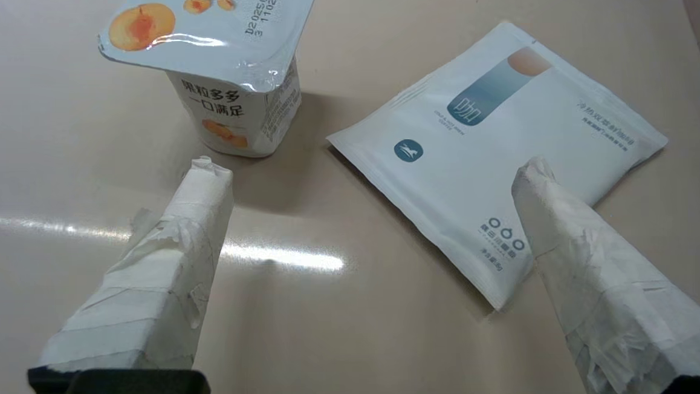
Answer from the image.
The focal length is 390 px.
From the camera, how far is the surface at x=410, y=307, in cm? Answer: 14.9 cm
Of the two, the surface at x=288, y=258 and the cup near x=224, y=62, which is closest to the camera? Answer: The cup near x=224, y=62
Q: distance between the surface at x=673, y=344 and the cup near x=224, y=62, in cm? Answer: 13.0 cm
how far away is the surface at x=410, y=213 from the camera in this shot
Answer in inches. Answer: 6.3 in
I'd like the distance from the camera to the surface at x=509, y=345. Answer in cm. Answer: 14.4 cm
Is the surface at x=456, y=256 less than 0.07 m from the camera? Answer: No
